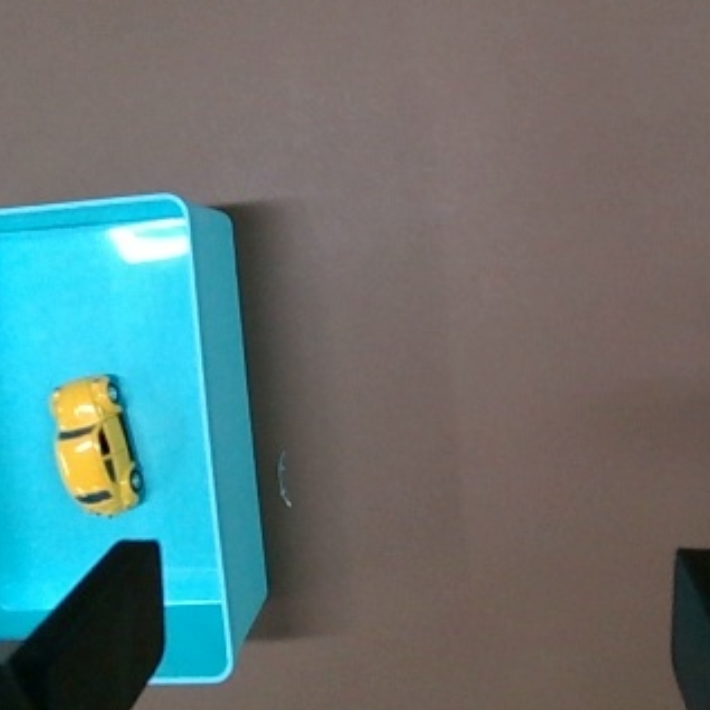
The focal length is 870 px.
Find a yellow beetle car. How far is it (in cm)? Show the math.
Location: (101, 478)
Endpoints: (74, 382), (112, 514)
Size in pixels = √((112 − 74)² + (514 − 382)²) = 137 px
Actual size ≈ 10.3 cm
Distance = focal length × actual size / size in pixels = 870 × 10.3 / 137 = 65.4 cm
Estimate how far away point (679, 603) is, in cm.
14.7
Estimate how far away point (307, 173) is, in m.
0.65
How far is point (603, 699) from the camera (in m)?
0.64
